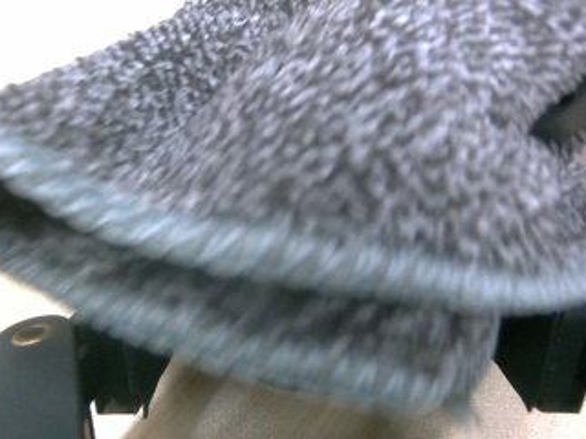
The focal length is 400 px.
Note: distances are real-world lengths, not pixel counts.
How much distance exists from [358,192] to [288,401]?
0.06m

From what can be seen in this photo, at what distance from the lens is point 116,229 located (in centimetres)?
6.0

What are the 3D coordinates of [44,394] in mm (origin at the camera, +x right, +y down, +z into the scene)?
(-33, 23, 51)

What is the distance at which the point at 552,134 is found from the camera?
2.81 inches

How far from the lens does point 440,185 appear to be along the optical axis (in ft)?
0.20

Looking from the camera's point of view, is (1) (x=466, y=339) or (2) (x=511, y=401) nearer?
(1) (x=466, y=339)

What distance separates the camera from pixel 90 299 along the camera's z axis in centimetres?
6.6

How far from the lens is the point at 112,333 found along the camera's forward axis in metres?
0.07

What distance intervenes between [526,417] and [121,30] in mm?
184

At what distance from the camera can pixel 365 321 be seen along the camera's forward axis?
0.07 meters

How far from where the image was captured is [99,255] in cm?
6.8

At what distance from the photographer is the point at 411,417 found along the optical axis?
0.09 metres

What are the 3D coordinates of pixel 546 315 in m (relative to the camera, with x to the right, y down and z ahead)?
(0.041, 0.016, 0.065)

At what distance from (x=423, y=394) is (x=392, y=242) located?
0.03m

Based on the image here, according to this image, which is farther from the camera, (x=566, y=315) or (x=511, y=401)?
(x=511, y=401)

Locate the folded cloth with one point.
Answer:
(308, 183)
